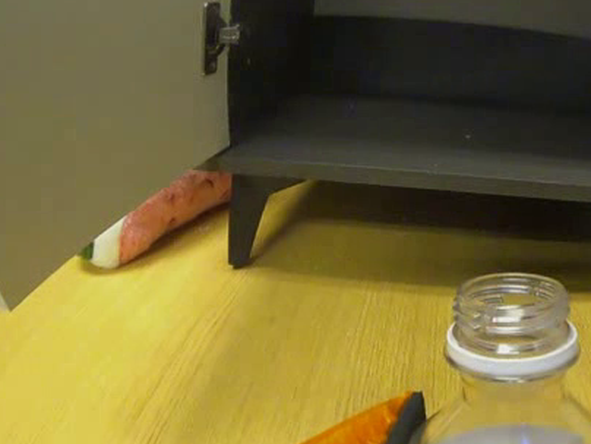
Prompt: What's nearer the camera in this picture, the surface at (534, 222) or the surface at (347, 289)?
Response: surface at (347, 289)

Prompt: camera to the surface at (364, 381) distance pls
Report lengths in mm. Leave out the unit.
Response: 314

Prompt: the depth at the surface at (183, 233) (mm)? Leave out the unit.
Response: 535

